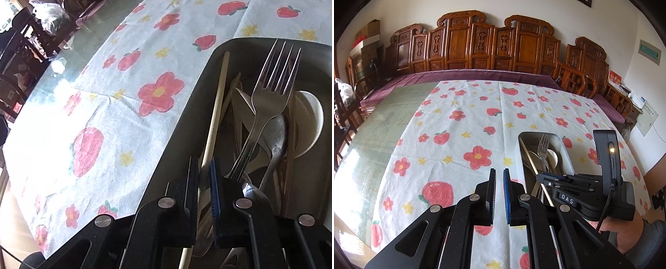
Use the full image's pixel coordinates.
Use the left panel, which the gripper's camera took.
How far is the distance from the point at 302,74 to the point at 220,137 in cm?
10.0

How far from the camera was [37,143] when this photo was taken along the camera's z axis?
39.0 cm

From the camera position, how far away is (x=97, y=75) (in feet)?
1.216

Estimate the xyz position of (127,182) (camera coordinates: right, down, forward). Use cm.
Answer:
(-4.4, 5.4, 21.8)

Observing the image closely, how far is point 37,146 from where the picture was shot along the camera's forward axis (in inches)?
15.07

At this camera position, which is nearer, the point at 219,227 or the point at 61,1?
the point at 219,227

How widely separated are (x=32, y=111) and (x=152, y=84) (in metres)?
0.449

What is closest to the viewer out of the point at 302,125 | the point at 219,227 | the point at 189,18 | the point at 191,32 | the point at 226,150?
the point at 219,227

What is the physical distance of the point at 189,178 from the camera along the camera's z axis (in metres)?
0.099

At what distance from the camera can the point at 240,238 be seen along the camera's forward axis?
0.218 feet

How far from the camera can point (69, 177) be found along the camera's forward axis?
275 mm

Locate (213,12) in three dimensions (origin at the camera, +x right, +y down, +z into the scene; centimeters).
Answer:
(7.3, -20.7, 29.1)

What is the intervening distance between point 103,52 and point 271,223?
45.1cm

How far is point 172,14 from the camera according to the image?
35.1cm

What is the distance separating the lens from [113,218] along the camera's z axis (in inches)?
3.00

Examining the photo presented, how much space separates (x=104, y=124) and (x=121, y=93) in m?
0.054

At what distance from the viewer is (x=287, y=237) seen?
6.1 centimetres

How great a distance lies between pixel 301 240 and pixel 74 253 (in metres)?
0.080

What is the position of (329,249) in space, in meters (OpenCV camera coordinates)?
(0.052, 0.043, 0.044)

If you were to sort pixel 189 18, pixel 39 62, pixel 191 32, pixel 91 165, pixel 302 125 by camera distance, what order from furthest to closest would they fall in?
1. pixel 39 62
2. pixel 189 18
3. pixel 191 32
4. pixel 91 165
5. pixel 302 125

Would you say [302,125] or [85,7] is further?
[85,7]

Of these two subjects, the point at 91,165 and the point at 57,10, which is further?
the point at 57,10

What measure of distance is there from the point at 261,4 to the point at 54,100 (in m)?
0.485
